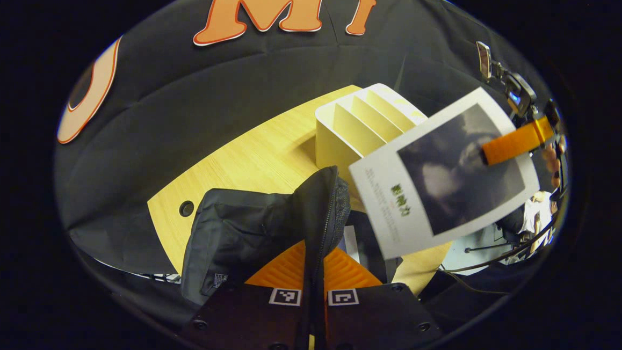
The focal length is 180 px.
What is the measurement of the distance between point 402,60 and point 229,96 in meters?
0.92

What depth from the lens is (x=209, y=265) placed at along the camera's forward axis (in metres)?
0.25

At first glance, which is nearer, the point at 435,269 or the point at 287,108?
the point at 435,269

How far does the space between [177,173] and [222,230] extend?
1.125ft

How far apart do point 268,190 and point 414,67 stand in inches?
40.01

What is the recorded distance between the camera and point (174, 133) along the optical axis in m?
0.35

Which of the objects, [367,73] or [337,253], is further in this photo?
[367,73]

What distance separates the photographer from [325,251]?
0.11 m

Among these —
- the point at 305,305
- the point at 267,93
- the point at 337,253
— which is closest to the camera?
the point at 305,305

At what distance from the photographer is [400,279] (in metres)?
0.32

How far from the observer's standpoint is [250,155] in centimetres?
53.3

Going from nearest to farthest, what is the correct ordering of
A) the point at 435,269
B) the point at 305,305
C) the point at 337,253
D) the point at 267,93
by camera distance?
the point at 305,305, the point at 337,253, the point at 435,269, the point at 267,93

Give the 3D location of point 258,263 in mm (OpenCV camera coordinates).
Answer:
(-103, 199, 286)

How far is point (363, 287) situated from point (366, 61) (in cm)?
82.2

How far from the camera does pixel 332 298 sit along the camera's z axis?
2.36 inches

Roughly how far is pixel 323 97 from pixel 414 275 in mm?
855

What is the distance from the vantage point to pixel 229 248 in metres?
0.29

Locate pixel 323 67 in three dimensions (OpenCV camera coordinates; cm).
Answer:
(4.8, -47.7, 55.2)

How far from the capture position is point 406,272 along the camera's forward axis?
332mm

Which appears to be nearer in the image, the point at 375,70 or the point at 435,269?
the point at 435,269

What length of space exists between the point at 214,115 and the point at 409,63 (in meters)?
0.99

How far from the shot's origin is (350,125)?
0.41 m

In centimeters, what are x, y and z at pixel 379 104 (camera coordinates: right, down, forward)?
(22.2, -26.0, 48.4)
